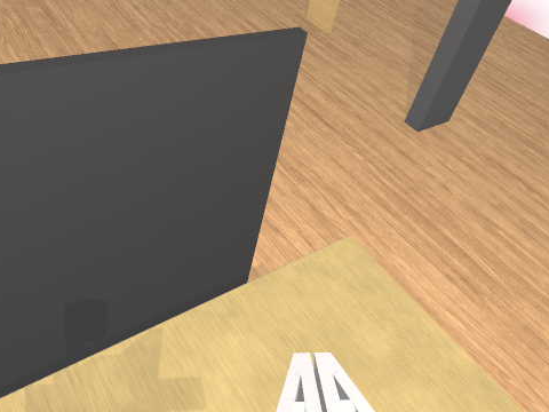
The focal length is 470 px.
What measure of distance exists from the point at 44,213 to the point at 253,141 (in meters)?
0.33

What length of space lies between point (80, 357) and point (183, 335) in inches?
17.22

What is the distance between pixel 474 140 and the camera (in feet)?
8.57

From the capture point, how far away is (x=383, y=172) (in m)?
2.24

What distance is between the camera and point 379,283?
0.67 metres

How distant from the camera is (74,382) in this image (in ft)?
1.61

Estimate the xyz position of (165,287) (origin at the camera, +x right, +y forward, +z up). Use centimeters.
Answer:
(-20.7, 89.7, -15.5)

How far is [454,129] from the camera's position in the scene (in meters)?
2.65

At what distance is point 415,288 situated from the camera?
174.7 cm

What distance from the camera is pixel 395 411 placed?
20.96 inches

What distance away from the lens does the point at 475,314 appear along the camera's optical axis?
1713 mm

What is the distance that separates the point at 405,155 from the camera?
2377 millimetres

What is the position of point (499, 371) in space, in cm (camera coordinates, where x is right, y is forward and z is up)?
(74.4, 155.6, -54.7)

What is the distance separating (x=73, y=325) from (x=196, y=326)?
0.35 meters

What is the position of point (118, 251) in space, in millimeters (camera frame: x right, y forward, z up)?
(-247, 747, -71)

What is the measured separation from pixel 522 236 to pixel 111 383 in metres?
2.04

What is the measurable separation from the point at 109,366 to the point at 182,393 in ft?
0.28

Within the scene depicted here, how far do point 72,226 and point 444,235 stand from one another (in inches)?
65.89
